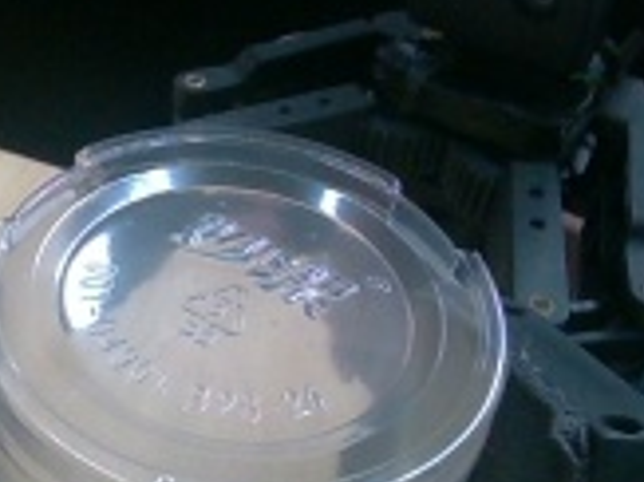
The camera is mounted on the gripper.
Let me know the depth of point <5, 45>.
103.1 cm

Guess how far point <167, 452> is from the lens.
7.4 cm

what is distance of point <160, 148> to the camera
11.0 cm

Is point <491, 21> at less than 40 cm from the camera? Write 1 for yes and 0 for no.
1

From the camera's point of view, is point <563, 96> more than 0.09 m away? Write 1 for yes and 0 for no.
1

